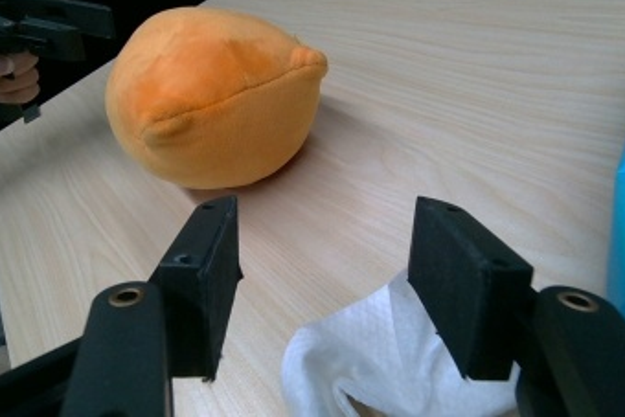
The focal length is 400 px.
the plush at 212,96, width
Around 0.117 metres.
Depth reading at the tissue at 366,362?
Around 0.158 metres.
